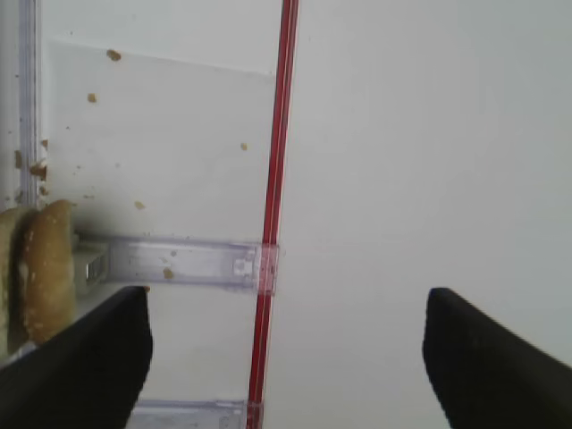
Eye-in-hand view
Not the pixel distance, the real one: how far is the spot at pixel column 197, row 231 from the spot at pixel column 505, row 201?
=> Around 22.8 centimetres.
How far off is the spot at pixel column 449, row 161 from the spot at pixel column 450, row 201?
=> Roughly 3.0 centimetres.
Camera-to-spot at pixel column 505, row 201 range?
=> About 32.7 centimetres from the camera.
